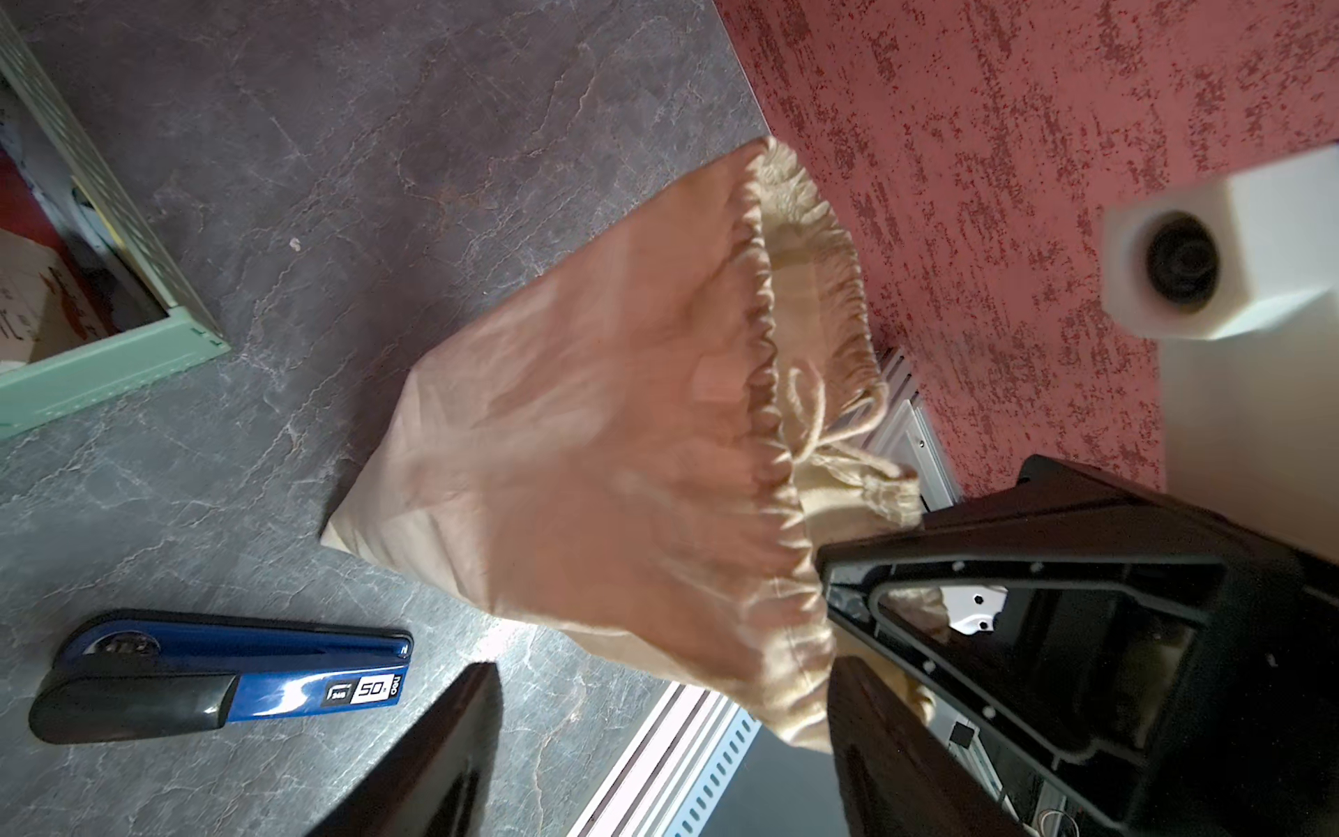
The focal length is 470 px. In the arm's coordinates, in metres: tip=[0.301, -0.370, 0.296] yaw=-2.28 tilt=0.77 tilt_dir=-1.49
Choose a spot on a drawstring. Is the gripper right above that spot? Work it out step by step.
Drawstring: at (810, 405)
Where the gripper would land: (499, 557)
Error right in the picture ≈ 0.043 m
Error up in the picture ≈ 0.054 m
Picture right, in the arm's axes = (cos(yaw), sin(yaw)) = (cos(-2.28), sin(-2.28)) = (-0.651, -0.759)
Picture up, in the arm's axes = (-sin(yaw), cos(yaw)) = (0.759, -0.651)
Move = error right × picture right + error up × picture up = 0.043 × (-0.651, -0.759) + 0.054 × (0.759, -0.651) = (0.013, -0.068) m
New position = tip + move = (0.301, -0.370) + (0.013, -0.068) = (0.314, -0.438) m
Distance to move = √(0.013² + (-0.068)²) = 0.069 m
Lined up (within 0.02 m)? 0.069 ≥ 0.02, so no
